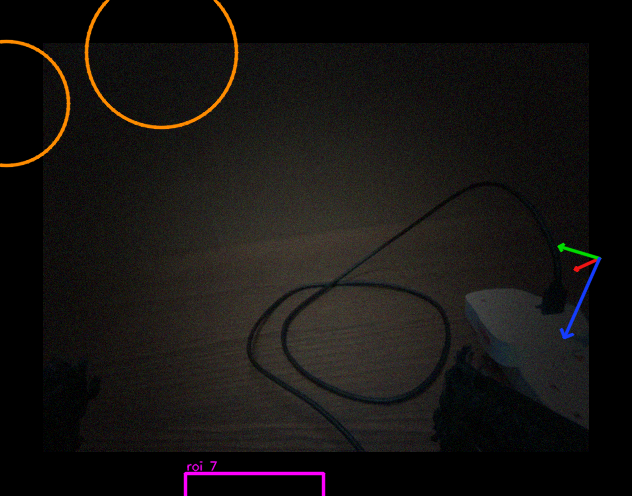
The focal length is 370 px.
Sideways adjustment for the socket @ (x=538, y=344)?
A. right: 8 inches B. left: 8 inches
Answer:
A.
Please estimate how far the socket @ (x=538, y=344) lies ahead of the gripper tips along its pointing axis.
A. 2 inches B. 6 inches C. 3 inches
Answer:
B.
